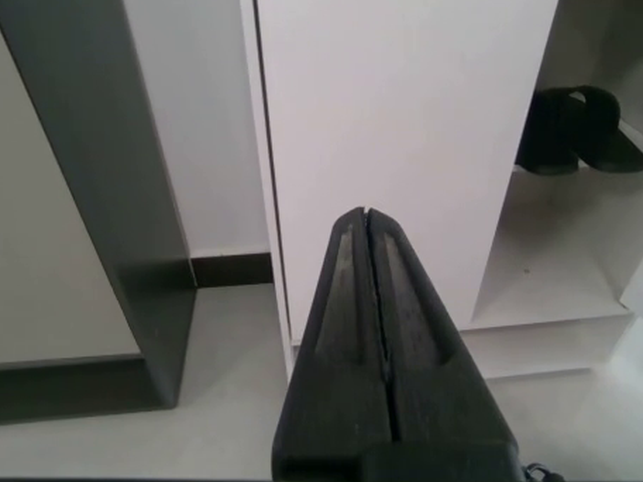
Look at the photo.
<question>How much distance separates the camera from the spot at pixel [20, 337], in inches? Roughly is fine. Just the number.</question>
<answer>23</answer>
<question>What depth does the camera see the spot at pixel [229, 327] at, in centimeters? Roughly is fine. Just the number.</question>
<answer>87</answer>
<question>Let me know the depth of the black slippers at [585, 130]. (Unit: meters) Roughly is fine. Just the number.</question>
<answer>0.61</answer>
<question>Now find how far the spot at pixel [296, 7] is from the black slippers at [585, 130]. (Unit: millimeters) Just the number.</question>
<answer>439</answer>
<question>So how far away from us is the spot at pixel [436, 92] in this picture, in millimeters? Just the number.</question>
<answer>446</answer>
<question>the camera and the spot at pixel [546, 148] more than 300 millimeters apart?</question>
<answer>Yes</answer>
